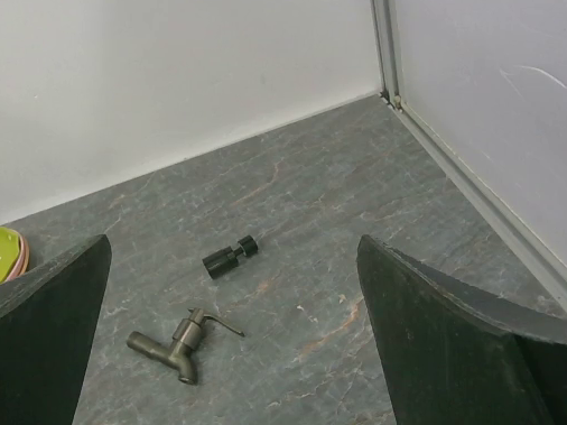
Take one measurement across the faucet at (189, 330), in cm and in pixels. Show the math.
Actual size: about 6.9 cm
Opposite edges: (167, 365), (203, 310)
Size in pixels = sqrt((203 - 167)^2 + (365 - 310)^2) = 66 px
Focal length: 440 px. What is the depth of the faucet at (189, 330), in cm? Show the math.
Distance from the camera = focal length * actual size / size in pixels = 440 * 6.9 / 66 = 46.0 cm
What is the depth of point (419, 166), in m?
0.596
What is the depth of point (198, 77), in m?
0.748
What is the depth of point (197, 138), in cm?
81.5
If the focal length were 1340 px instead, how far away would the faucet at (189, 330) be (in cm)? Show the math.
Distance from the camera = focal length * actual size / size in pixels = 1340 * 6.9 / 66 = 140.1 cm
